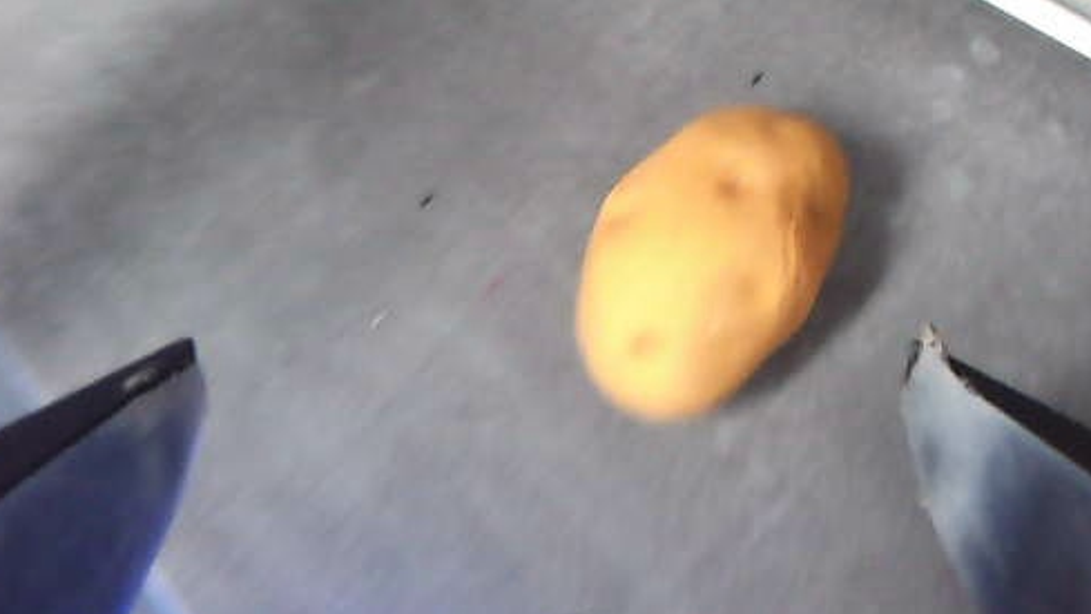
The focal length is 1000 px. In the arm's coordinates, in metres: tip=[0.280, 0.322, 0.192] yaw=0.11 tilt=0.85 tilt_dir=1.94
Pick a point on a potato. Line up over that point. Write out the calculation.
Potato: pixel (715, 237)
Going straight down, the gripper lands at: (726, 519)
Error right in the picture ~ 0.009 m
Error up in the picture ~ 0.063 m
Picture right, in the arm's axes = (cos(yaw), sin(yaw)) = (cos(0.11), sin(0.11)) = (0.994, 0.110)
Picture up, in the arm's axes = (-sin(yaw), cos(yaw)) = (-0.110, 0.994)
Move = error right * picture right + error up * picture up = 0.009 * (0.994, 0.110) + 0.063 * (-0.110, 0.994) = (0.002, 0.064) m
New position = tip + move = (0.280, 0.322) + (0.002, 0.064) = (0.282, 0.386) m
Distance to move = sqrt(0.002**2 + 0.064**2) = 0.064 m
Lined up already (within 0.02 m)? 0.064 >= 0.02, so no
